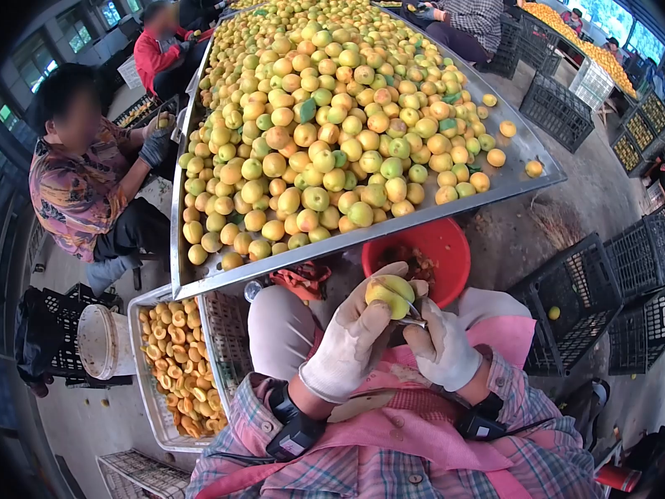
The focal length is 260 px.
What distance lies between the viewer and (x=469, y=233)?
0.904m

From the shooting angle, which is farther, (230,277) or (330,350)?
(230,277)

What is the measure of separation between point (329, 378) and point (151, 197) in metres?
1.476

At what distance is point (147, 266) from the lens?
1.009 meters

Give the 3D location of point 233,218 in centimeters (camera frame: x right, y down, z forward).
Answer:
(-23.6, -7.4, 57.1)

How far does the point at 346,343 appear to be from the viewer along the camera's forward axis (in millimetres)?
225

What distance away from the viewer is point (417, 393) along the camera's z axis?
0.333m

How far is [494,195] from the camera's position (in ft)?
1.561

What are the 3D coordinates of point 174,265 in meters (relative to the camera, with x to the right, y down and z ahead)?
(-0.351, 0.034, 0.489)

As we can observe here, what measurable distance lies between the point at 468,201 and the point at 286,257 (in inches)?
15.41

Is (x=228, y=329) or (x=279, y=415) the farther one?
(x=228, y=329)

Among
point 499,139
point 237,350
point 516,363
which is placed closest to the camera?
point 516,363

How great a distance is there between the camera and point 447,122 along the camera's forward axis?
509 millimetres

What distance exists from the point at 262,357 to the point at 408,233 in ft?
2.019

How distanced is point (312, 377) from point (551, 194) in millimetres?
1368

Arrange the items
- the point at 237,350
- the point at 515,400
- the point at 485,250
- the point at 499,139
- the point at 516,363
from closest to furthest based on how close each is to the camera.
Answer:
the point at 515,400, the point at 516,363, the point at 499,139, the point at 237,350, the point at 485,250

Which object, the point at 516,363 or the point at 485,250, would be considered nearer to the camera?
the point at 516,363

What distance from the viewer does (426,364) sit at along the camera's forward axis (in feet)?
0.770

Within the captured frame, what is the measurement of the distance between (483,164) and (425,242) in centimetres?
34.5

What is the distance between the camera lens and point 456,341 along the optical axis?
230 mm

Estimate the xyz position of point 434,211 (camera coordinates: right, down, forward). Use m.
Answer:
(0.200, -0.076, 0.469)

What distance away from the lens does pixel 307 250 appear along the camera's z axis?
46.5 cm

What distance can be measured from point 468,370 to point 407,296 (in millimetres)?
123
